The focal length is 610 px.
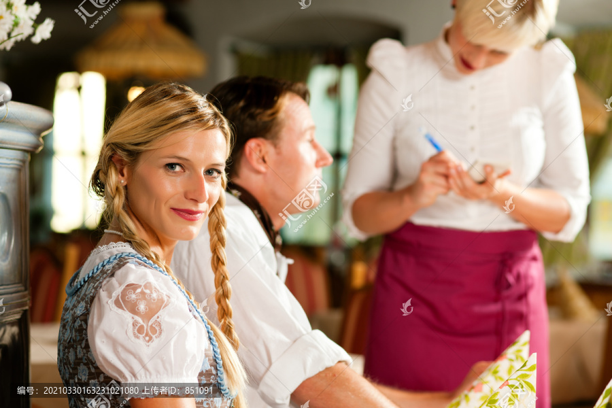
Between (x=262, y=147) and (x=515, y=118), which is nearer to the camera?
(x=262, y=147)

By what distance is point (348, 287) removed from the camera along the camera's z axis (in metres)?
3.29

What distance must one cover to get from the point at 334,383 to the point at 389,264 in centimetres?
69

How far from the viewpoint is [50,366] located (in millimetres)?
1392

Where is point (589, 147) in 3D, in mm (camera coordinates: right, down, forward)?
(2520, -505, 5465)

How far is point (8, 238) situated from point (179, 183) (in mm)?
332

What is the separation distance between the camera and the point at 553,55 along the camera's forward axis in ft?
5.11

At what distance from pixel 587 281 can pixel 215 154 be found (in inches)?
190

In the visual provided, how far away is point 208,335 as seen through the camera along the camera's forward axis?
2.86ft

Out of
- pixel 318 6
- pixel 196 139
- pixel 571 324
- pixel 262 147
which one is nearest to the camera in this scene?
pixel 196 139

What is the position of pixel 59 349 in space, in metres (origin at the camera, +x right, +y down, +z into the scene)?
(-0.36, 0.21, 0.89)

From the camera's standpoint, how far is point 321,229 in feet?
21.4

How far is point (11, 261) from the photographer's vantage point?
3.35 feet

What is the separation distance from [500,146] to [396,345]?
1.89ft

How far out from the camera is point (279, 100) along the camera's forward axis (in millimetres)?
1197

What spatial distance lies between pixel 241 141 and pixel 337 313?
2842 millimetres

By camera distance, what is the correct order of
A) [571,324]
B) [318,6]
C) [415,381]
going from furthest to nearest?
1. [318,6]
2. [571,324]
3. [415,381]

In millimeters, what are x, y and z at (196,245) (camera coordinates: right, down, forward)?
(-187, 70, 1047)

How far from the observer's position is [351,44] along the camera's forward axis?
6355mm

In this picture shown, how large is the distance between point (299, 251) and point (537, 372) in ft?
13.6

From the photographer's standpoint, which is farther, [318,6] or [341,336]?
[318,6]

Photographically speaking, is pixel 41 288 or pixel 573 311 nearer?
pixel 41 288

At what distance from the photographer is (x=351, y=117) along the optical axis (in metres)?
6.55
